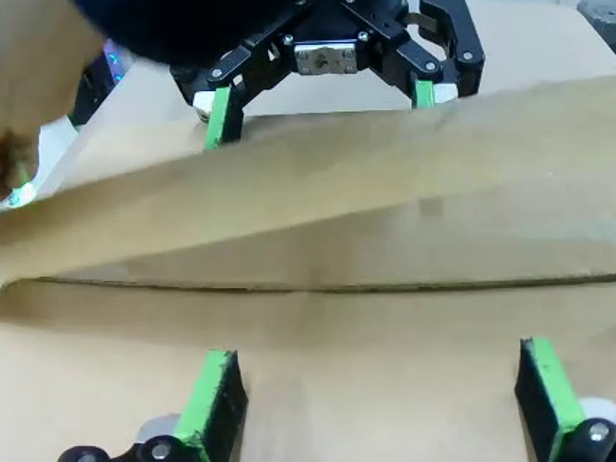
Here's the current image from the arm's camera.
(1) what is distance between the spot at (336, 455) and the spot at (351, 348)
Report lengths in inches.
Solution: 1.5 in
(2) Given 4 in, is the spot at (336, 455) nearer the camera than that?
Solution: no
(3) The spot at (348, 438) or the spot at (264, 357): which one is nearer the camera?
Solution: the spot at (348, 438)
(4) Checking: how far is the spot at (287, 455) from my camera right now? Report lengths in inches.
Solution: 5.5 in
(5) How far into the scene is the spot at (261, 413), counting from the camera? Report lengths in inches.
Solution: 6.0 in
(6) I'd like to know the distance between the spot at (348, 438) and the spot at (358, 383). Report lengths in inches.
Solution: 0.8 in
